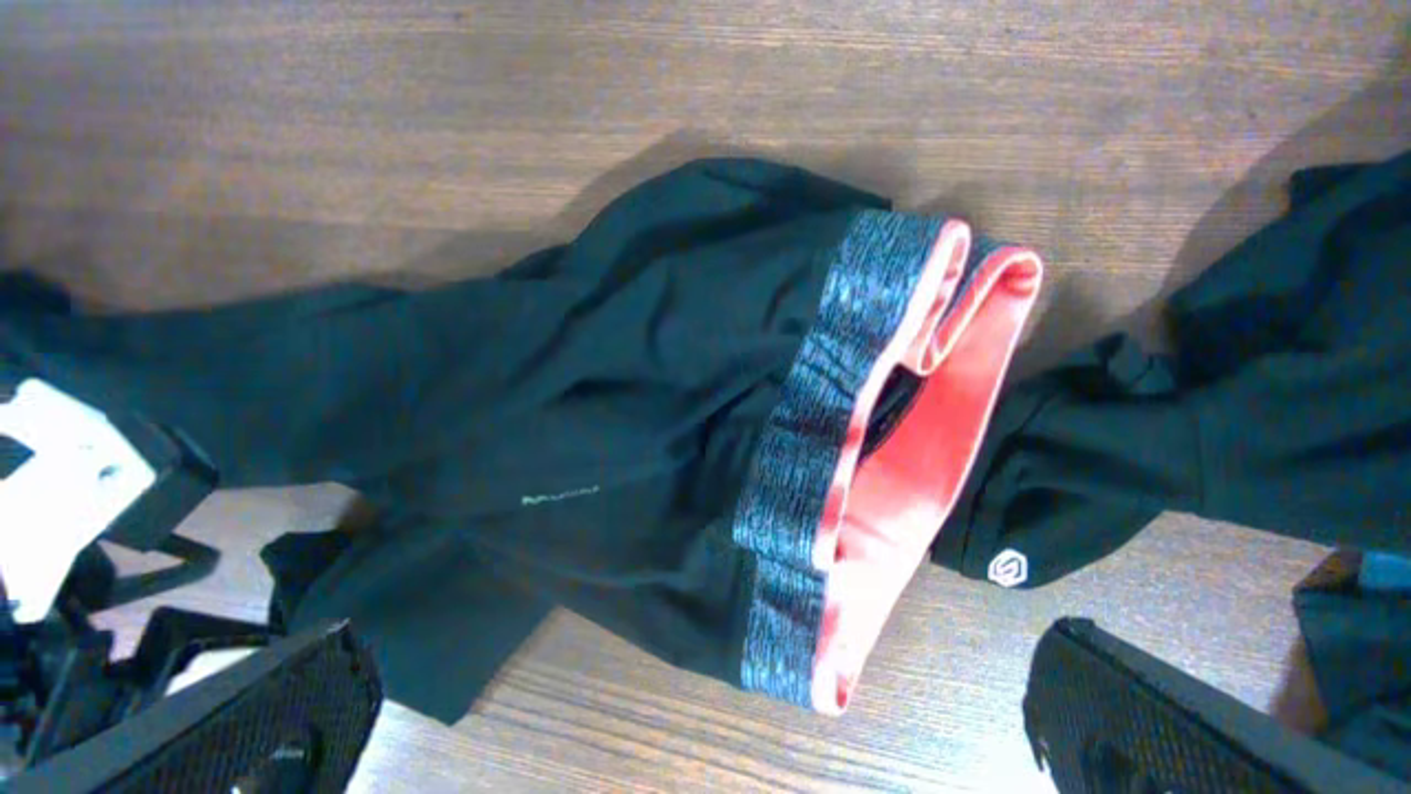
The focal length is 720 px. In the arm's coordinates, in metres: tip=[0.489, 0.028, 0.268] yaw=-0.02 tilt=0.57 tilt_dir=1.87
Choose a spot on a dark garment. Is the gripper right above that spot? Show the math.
Dark garment: at (1246, 431)
Spot straight below the gripper: (807, 525)
Error right in the picture ~ 0.180 m
Error up in the picture ~ 0.044 m
Picture right, in the arm's axes = (cos(yaw), sin(yaw)) = (cos(-0.02), sin(-0.02)) = (1.000, -0.020)
Picture up, in the arm's axes = (-sin(yaw), cos(yaw)) = (0.020, 1.000)
Move = error right * picture right + error up * picture up = 0.180 * (1.000, -0.020) + 0.044 * (0.020, 1.000) = (0.181, 0.040) m
New position = tip + move = (0.489, 0.028) + (0.181, 0.040) = (0.670, 0.068) m
Distance to move = sqrt(0.181**2 + 0.040**2) = 0.185 m
Lined up (within 0.02 m)? 0.185 >= 0.02, so no
